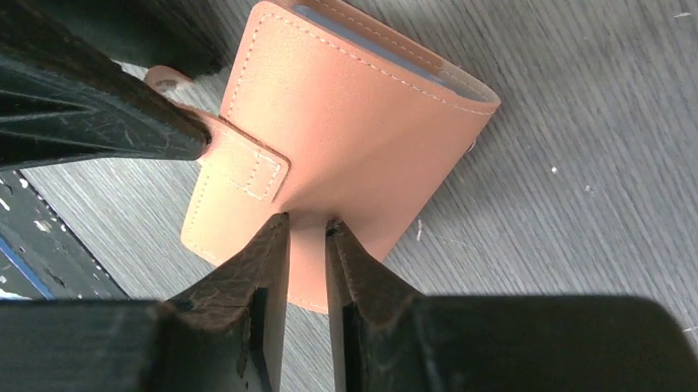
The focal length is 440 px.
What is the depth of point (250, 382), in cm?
6.6
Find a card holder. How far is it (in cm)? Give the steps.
Position in the image: (347, 124)
Edges: (223, 101), (418, 212)
Apparent size = √((418 - 223)² + (212 - 101)²) = 224 px
Physical size ≈ 6.9 cm
Depth = focal length × physical size / apparent size = 440 × 6.9 / 224 = 13.6 cm
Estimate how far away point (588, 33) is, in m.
0.118
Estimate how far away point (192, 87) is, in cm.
16.7
